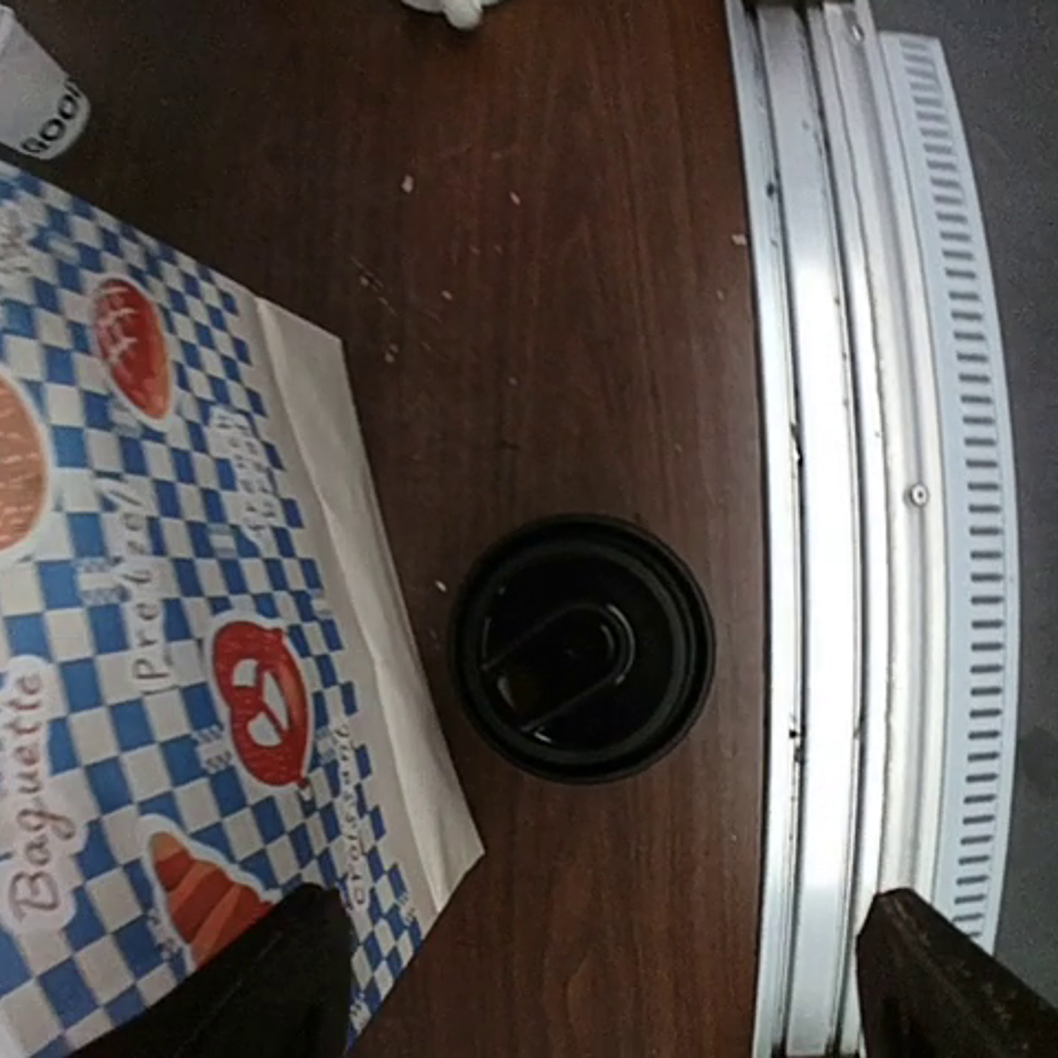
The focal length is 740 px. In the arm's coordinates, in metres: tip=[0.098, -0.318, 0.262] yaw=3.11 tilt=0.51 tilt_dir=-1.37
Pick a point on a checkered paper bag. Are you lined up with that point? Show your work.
Checkered paper bag: pixel (153, 717)
Where the gripper would land: (660, 747)
Offset right in the image ≈ -0.117 m
Offset up in the image ≈ 0.015 m
Image right, in the arm's axes = (cos(yaw), sin(yaw)) = (cos(3.11), sin(3.11)) = (-1.000, 0.032)
Image up, in the arm's axes = (-sin(yaw), cos(yaw)) = (-0.032, -1.000)
Move = offset right × image right + offset up × image up = -0.117 × (-1.000, 0.032) + 0.015 × (-0.032, -1.000) = (0.117, -0.019) m
Target = tip + move = (0.098, -0.318) + (0.117, -0.019) = (0.215, -0.337) m
Distance to move = √(0.117² + (-0.019)²) = 0.119 m
Lined up (within 0.02 m)? 0.119 ≥ 0.02, so no
